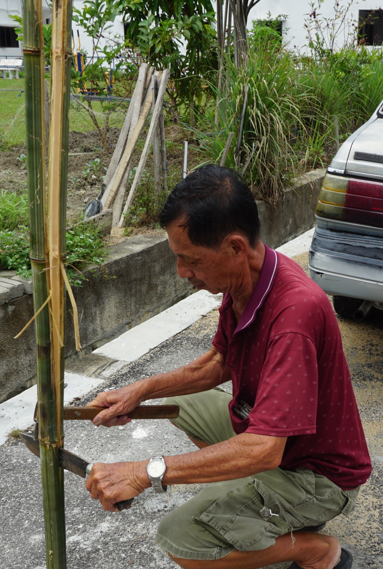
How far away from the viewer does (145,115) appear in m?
5.58

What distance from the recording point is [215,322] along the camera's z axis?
14.3 ft

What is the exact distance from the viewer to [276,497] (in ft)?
6.05

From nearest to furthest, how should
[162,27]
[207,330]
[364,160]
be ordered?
1. [364,160]
2. [207,330]
3. [162,27]

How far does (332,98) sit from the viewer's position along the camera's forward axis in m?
7.90

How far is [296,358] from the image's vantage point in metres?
1.69

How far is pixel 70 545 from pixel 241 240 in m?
1.37

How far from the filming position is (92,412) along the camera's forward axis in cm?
203

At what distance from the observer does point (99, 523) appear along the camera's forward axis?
2.43m

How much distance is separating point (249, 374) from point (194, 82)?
18.8ft

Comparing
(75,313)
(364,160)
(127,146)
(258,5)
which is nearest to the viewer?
(75,313)

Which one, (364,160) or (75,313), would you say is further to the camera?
(364,160)

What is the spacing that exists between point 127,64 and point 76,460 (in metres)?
5.73

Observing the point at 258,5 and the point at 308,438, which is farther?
the point at 258,5

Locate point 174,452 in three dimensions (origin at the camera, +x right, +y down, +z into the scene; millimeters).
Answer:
(-78, 786, 2891)

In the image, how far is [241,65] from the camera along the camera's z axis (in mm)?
7064

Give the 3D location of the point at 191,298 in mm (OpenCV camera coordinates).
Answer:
(-2, 111, 4713)

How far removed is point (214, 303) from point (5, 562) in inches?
105

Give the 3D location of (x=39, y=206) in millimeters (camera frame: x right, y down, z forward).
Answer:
(-404, -207, 1680)

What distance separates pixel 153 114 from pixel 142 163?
1.45 ft

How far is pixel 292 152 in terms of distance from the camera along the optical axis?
679 cm

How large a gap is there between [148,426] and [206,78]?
5.12 meters

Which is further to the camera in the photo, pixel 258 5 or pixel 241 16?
pixel 258 5
